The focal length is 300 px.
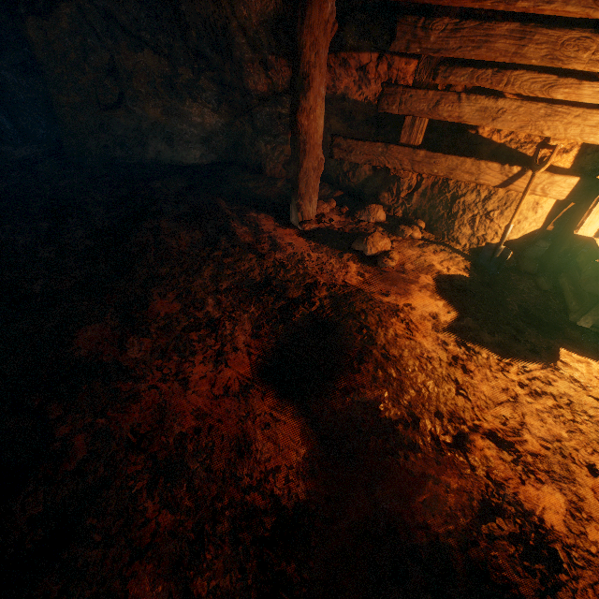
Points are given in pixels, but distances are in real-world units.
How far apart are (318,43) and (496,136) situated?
2.07 meters

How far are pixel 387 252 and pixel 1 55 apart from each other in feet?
21.3

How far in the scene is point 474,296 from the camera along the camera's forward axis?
9.98ft

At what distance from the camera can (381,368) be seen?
2.38 meters

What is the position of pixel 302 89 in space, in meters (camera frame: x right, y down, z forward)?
(0.03, -2.05, 2.92)

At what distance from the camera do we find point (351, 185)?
4430mm

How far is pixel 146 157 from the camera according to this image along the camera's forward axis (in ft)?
16.2

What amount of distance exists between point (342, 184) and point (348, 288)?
2.07 m

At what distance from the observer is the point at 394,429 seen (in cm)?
209

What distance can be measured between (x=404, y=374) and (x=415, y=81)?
2.74 m

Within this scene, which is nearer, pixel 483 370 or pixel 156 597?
pixel 156 597

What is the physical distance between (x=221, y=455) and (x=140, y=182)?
4180 mm

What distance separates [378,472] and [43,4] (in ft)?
21.0

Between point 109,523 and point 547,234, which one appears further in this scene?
point 547,234

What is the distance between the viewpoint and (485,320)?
2762mm

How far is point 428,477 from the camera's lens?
1.90m

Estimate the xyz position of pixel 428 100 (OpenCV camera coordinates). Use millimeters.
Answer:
(1241, -1918, 2889)

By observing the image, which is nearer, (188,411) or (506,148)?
(188,411)

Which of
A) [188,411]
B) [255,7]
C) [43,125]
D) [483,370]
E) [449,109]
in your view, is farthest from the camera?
[43,125]

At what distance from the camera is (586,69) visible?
2.43m

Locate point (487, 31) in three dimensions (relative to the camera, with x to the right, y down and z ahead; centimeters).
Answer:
(154, -220, 245)

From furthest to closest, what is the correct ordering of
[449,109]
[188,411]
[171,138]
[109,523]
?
[171,138] → [449,109] → [188,411] → [109,523]

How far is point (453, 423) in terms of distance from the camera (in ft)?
7.19
